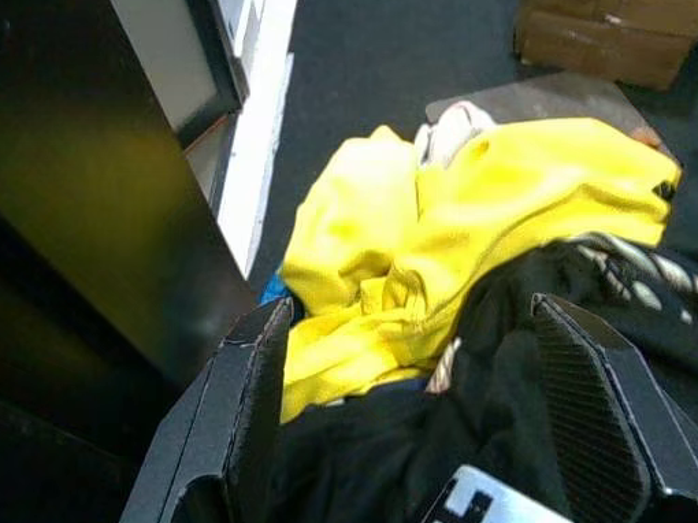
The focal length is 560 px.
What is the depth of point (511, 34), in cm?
107.4
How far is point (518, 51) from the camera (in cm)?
102.4
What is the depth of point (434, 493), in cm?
17.1
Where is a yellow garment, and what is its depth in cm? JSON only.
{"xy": [476, 234], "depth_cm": 25.4}
